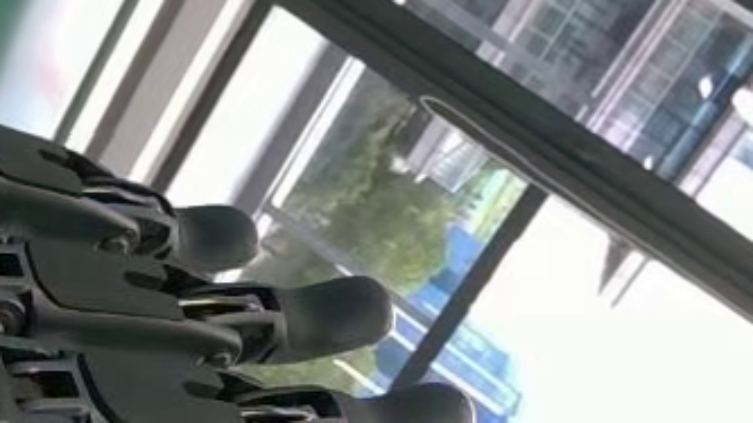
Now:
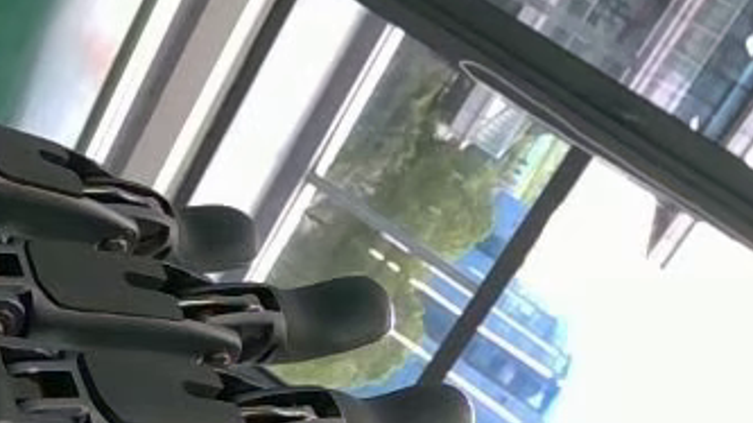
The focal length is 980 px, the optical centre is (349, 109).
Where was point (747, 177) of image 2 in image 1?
[699, 217]
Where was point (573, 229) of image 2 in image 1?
[526, 265]
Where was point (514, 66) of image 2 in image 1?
[472, 102]
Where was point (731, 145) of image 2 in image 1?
[684, 185]
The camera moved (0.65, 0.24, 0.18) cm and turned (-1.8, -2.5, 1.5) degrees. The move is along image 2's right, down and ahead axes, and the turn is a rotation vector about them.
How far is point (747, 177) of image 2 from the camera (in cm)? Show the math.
Same point in image 1: (699, 217)
Lens distortion: small
Without the rotation = (699, 217) rotated by (1.8, 2.5, -1.5) degrees = (749, 178)
Disparity in x = 749 − 747 = 2 px, too small to triangulate
Depth ≈ 236.9 cm
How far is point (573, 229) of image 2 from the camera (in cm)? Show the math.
Same point in image 1: (526, 265)
Lens distortion: small
Without the rotation = (526, 265) rotated by (1.8, 2.5, -1.5) degrees = (573, 230)
Disparity in y = 230 − 229 = 1 px, too small to triangulate
Depth ≈ 255.2 cm
